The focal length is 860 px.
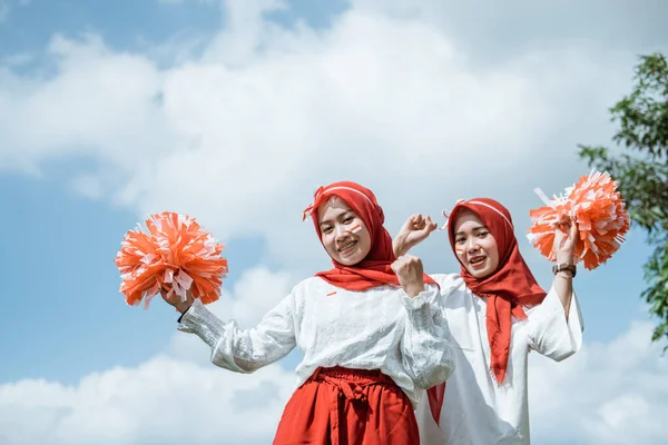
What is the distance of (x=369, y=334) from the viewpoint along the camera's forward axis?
335 cm

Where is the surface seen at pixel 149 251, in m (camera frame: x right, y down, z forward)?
(-0.76, 0.12, 3.51)

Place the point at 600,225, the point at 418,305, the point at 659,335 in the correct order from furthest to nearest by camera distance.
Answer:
the point at 659,335 > the point at 600,225 > the point at 418,305

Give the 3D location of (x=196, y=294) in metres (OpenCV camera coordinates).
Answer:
(-0.58, 0.30, 3.60)

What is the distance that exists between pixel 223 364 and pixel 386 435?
753 millimetres

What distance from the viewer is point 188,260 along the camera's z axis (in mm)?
3543

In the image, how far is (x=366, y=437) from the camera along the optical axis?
321 centimetres

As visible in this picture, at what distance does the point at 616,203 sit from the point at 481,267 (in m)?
0.69

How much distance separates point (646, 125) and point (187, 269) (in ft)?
30.4

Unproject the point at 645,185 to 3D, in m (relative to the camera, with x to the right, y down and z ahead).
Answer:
(4.00, -0.48, 10.98)

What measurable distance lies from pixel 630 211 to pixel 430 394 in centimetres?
802

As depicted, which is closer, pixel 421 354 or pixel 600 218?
pixel 421 354

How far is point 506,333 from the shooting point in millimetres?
3799

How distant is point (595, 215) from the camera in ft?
12.8

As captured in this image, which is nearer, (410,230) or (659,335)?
(410,230)

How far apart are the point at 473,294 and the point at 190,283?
1332mm

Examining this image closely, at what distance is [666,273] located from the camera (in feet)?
30.7

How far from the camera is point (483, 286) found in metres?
3.95

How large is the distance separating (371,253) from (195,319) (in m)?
0.79

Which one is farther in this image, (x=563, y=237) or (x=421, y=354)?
(x=563, y=237)

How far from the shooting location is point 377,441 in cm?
320

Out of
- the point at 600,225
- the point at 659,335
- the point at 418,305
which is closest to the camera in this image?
the point at 418,305

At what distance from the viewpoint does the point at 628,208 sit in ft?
36.0
